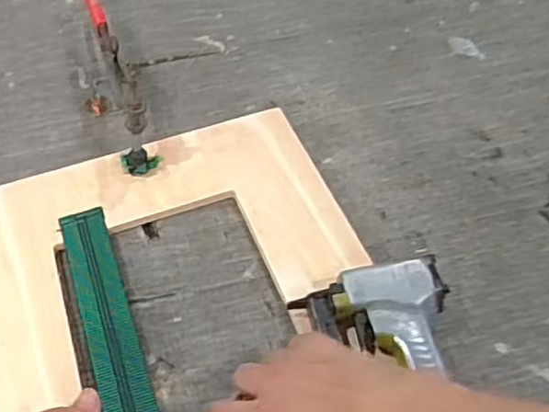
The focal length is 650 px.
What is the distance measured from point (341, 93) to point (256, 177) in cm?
19.1

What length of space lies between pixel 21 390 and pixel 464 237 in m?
0.47

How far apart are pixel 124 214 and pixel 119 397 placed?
0.19m

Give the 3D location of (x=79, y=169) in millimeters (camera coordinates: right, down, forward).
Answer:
(-222, -41, 714)

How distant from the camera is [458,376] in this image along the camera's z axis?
2.086ft

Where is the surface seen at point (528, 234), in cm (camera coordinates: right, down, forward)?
(26.5, 2.6, 73.7)

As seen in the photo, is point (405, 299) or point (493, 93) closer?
point (405, 299)

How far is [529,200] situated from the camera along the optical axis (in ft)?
2.49

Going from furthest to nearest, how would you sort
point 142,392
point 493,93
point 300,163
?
point 493,93 > point 300,163 > point 142,392

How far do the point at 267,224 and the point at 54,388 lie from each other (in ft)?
0.86

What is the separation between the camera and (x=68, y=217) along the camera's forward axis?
2.227 feet

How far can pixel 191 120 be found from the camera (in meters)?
0.80

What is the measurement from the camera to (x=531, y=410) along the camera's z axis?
441 mm

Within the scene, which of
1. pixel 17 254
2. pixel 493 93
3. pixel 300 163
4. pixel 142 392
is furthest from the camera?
pixel 493 93

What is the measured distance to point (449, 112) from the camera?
829 mm

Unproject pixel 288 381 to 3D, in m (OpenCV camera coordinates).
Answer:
(0.008, 0.127, 0.502)

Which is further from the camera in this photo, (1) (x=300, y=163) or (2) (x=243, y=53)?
(2) (x=243, y=53)

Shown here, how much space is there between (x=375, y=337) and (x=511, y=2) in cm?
62.1

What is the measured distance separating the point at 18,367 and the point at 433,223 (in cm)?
44.5

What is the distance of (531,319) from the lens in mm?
674

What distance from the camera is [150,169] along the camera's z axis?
71.8 cm

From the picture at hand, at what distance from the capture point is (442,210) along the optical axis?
742 mm
